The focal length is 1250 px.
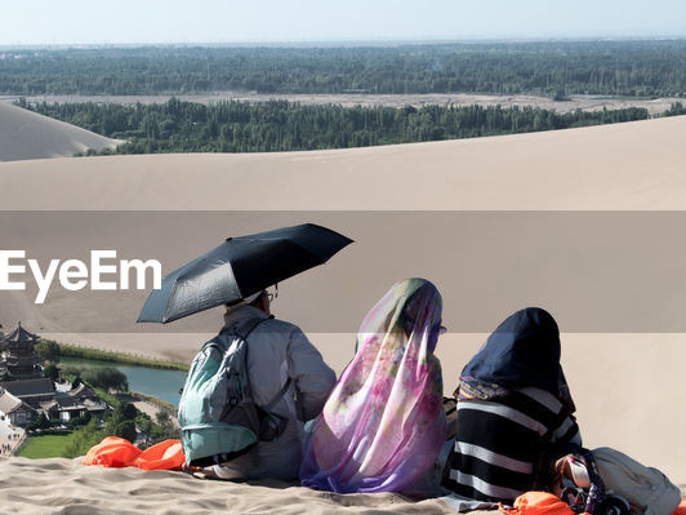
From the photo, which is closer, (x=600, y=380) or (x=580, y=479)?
(x=580, y=479)

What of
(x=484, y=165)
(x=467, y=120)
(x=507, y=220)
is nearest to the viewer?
(x=507, y=220)

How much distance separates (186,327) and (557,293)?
7979 millimetres

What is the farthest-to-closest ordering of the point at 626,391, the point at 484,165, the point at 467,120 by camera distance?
1. the point at 467,120
2. the point at 484,165
3. the point at 626,391

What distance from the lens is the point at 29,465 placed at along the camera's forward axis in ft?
19.7

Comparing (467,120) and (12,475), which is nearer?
(12,475)

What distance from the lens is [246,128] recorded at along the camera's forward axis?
78335mm

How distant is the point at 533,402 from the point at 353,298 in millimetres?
18241

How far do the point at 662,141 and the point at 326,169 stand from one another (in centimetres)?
890

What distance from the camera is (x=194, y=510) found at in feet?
16.9

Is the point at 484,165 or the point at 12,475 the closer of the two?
the point at 12,475

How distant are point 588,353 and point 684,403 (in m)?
2.72

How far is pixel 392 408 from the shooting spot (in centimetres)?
563

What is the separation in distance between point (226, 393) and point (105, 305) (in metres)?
21.6

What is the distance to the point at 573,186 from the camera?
25003mm

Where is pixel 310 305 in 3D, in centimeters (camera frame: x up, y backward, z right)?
(-89, -2347, -63)

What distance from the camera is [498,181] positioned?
27.0 m

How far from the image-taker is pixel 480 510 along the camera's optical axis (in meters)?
5.39

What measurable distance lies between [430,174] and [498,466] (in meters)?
24.4

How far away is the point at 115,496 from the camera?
5320 millimetres

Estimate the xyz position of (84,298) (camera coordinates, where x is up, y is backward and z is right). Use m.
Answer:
(-0.91, -27.14, -5.69)

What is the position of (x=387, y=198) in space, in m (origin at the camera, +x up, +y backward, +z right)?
(1.35, -28.81, 0.98)

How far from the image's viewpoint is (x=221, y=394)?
18.6 feet
